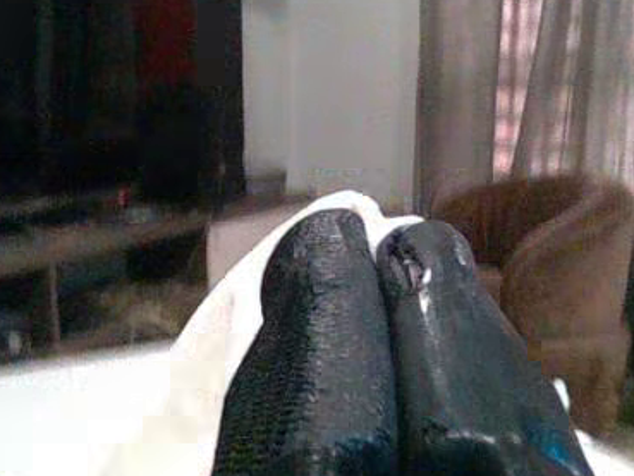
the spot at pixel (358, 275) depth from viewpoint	0.077 m.
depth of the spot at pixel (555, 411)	0.067 m.
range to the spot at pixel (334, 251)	0.080 m.
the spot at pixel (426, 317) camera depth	0.070 m.
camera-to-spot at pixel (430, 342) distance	0.067 m.
